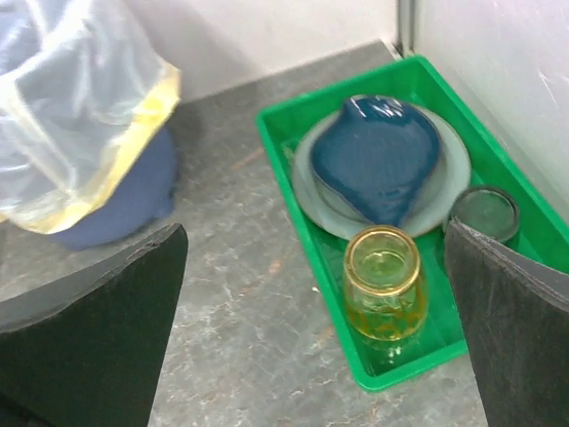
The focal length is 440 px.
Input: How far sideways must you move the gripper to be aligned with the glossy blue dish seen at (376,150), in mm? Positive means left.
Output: -75
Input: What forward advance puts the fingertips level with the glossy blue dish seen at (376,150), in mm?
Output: 301
